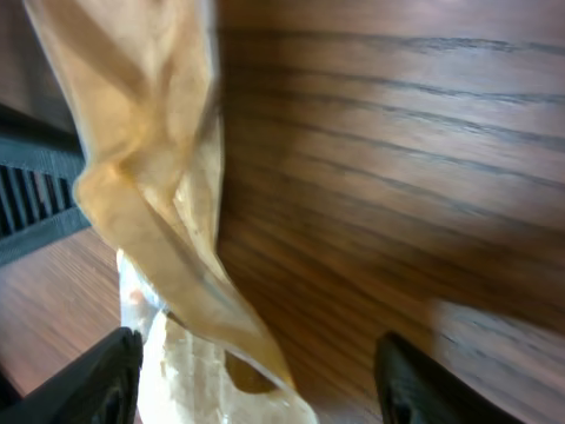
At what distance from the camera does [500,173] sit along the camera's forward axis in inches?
3.53

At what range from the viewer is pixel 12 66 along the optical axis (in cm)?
20.2

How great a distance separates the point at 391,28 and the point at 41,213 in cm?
13.3

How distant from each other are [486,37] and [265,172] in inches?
2.78

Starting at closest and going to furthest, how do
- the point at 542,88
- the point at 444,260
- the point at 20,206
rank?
1. the point at 542,88
2. the point at 444,260
3. the point at 20,206

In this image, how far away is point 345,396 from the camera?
137 millimetres

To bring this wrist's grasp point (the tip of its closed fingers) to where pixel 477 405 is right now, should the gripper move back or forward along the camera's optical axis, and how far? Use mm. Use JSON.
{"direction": "back", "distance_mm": 33}

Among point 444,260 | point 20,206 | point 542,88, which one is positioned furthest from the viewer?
point 20,206

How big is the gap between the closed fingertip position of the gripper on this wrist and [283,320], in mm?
49

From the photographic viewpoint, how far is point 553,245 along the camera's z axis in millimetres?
88

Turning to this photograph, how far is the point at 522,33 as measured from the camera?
8.0cm

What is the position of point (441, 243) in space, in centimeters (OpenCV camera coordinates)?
(4.2, 0.8, 10.2)

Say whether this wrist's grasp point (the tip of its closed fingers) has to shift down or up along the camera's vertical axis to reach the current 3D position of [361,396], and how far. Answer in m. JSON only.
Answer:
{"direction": "down", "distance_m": 0.029}

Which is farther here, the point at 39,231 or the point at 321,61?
the point at 39,231

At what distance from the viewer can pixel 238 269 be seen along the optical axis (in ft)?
0.487

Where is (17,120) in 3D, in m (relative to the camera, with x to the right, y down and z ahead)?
(-0.098, -0.034, 0.136)

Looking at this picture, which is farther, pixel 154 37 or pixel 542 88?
pixel 154 37

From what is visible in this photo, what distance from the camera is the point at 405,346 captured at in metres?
0.081

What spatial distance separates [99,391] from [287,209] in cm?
7.7

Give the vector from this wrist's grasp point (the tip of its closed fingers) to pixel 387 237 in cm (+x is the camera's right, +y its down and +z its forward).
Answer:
(3.4, -2.7, 1.5)

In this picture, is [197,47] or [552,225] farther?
[197,47]

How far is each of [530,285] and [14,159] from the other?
0.525ft

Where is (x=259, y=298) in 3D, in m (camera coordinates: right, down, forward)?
(-0.009, 0.033, 0.147)

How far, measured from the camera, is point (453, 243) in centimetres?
10.0

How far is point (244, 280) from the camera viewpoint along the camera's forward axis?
149 mm

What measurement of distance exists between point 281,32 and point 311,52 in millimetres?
11

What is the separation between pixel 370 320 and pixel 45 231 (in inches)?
4.81
